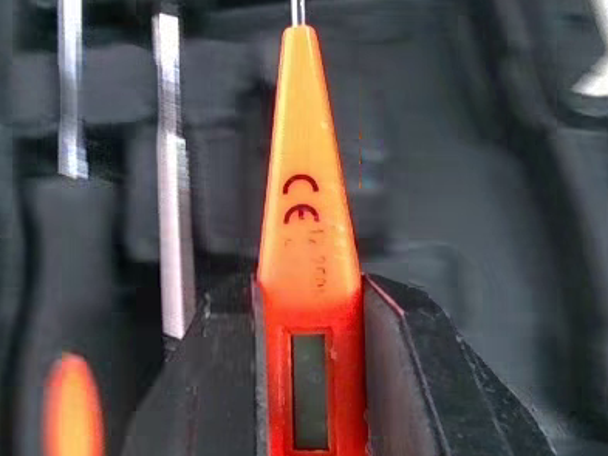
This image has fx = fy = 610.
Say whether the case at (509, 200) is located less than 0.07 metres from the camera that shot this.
No
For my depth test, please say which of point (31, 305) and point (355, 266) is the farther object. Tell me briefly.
Point (31, 305) lies farther out.
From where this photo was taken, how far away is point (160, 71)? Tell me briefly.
Estimated at 0.137 metres.
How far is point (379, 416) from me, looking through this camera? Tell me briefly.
I'd say 0.081 metres.
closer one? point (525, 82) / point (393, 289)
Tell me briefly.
Point (393, 289) is closer.
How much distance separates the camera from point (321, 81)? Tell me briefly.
Close to 0.103 metres.
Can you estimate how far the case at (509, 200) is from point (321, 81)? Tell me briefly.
roughly 0.061 metres
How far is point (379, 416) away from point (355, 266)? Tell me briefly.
roughly 0.023 metres
